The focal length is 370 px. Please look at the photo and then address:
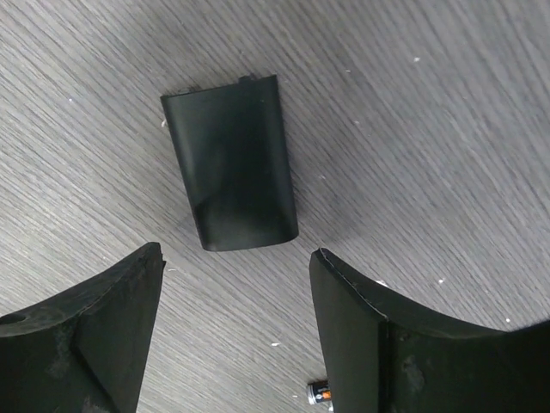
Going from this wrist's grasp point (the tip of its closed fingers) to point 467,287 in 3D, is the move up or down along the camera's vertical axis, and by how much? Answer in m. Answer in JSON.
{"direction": "down", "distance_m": 0.019}

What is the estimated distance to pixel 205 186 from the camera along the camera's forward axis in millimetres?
133

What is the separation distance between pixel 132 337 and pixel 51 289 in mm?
98

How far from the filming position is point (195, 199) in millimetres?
136

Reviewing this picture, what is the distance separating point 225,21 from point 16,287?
0.520 feet

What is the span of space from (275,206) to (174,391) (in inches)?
5.89

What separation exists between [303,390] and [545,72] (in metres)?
0.19

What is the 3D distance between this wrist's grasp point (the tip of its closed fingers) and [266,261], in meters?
0.02

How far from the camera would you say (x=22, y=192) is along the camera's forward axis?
142 millimetres

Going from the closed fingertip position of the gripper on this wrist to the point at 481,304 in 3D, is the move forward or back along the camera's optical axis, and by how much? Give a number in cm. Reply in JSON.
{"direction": "forward", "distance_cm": 3.1}

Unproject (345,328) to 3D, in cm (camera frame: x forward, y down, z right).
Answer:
(9.5, 3.1, 1.7)

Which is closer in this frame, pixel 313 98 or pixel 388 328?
pixel 388 328

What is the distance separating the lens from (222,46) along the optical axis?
0.379 ft

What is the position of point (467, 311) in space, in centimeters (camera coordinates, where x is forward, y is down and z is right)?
(18.2, 4.9, 9.0)

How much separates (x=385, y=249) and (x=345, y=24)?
0.297 feet

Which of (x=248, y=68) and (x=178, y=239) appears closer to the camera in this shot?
(x=248, y=68)

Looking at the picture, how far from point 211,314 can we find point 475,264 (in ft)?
0.40

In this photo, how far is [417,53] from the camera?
0.12 meters

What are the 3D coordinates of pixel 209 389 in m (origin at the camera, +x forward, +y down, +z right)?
(0.217, 0.109, -0.039)

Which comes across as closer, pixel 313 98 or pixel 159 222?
pixel 313 98

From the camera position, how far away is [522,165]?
0.14 metres

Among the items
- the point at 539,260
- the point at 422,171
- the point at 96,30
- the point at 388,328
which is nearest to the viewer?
the point at 388,328

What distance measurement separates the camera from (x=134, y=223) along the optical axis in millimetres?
151

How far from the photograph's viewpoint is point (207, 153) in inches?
4.99

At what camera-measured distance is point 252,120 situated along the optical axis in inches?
4.82

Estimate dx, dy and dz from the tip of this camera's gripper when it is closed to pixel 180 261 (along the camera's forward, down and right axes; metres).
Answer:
(0.014, 0.007, -0.026)

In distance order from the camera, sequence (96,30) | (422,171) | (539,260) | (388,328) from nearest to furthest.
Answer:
(388,328) < (96,30) < (422,171) < (539,260)
